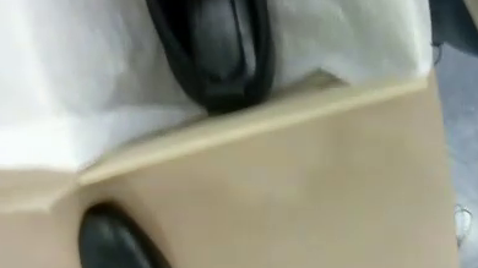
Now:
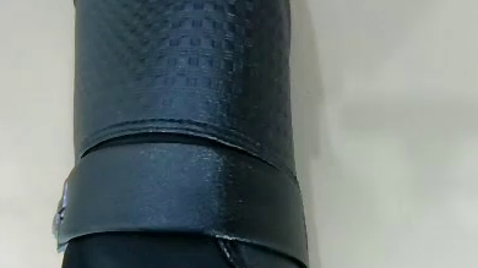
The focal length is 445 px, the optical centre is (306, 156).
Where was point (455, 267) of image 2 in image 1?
out of view
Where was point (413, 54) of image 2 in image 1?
out of view
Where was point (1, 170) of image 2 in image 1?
out of view
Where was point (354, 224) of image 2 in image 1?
out of view
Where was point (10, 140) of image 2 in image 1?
out of view
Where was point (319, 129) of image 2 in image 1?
out of view
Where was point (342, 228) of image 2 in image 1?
out of view
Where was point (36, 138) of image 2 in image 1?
out of view
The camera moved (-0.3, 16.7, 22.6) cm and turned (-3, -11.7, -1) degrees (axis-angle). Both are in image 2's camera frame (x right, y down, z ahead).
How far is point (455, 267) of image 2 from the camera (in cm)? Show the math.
Match in image 1: out of view, so can't triangulate
Depth by eye ≈ 21.3 cm
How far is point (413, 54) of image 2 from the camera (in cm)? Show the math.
Match in image 1: out of view, so can't triangulate
Depth by eye ≈ 18.4 cm
